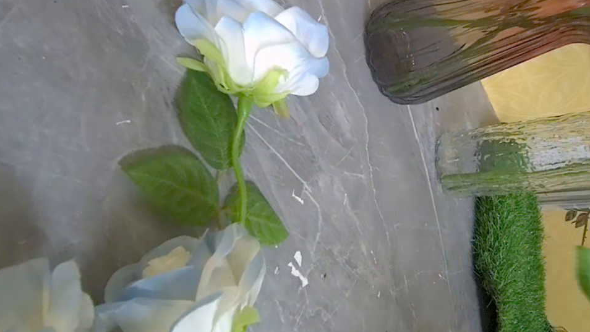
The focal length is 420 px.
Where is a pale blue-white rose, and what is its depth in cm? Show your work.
Position in the image: (260, 44)
Opposite edges: (176, 12), (323, 76)
Apparent size = √((323 - 176)² + (76 - 12)²) = 160 px
Physical size ≈ 8.7 cm
Distance from the camera = focal length · physical size / apparent size = 420 · 8.7 / 160 = 22.8 cm
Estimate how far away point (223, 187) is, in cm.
25.2
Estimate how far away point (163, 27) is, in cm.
23.5
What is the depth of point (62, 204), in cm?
18.3
